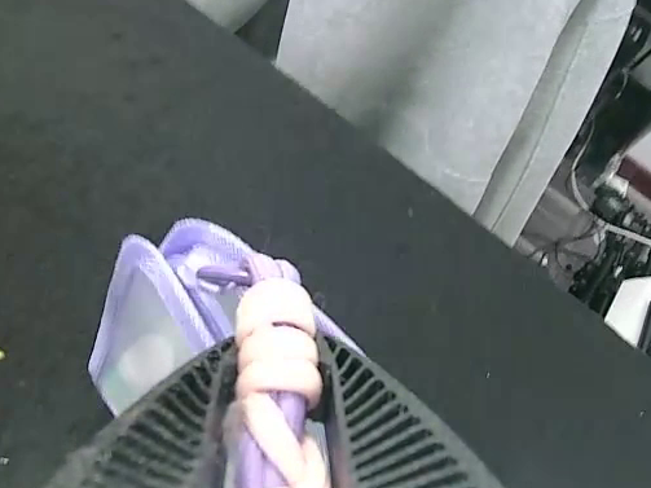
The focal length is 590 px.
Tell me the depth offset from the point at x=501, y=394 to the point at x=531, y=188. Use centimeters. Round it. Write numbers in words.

forty-two centimetres

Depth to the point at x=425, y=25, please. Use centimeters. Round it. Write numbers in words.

seventy-two centimetres

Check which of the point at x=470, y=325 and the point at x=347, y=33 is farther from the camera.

the point at x=347, y=33

